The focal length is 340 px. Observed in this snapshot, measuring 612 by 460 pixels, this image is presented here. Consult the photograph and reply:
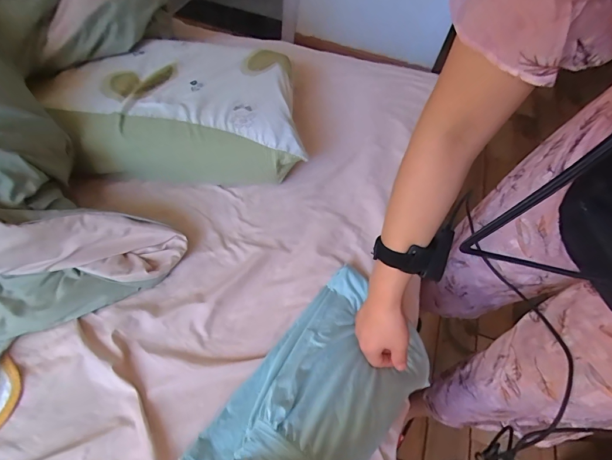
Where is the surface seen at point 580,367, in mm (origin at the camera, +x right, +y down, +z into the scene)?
(346, 173, 436)

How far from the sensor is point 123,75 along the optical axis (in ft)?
2.167

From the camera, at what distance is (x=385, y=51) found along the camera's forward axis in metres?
2.134

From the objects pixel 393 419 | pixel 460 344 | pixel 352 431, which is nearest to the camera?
pixel 352 431

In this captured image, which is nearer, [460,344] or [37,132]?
[37,132]

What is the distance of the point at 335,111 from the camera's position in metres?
0.777

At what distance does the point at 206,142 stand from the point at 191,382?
1.229ft

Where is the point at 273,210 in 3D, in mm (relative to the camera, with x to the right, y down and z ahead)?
(-59, -35, 625)

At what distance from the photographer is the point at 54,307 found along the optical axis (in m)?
0.470

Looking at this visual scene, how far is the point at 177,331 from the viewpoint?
0.488 meters

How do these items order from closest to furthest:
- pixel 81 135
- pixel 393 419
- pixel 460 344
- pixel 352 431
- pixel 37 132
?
pixel 352 431 < pixel 393 419 < pixel 37 132 < pixel 81 135 < pixel 460 344

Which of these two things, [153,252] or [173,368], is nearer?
[173,368]

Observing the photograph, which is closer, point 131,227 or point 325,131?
point 131,227

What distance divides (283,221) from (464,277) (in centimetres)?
35.7

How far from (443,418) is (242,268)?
56.0 cm

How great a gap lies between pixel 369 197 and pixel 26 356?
583 millimetres

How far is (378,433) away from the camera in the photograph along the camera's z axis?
0.441 metres

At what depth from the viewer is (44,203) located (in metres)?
0.510

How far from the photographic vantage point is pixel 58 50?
0.624 metres

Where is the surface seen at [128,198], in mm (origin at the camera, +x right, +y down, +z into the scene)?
(-329, -57, 626)

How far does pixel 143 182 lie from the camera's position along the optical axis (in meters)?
0.624

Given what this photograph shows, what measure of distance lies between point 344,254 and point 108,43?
0.618 m

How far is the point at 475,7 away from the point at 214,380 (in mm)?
476
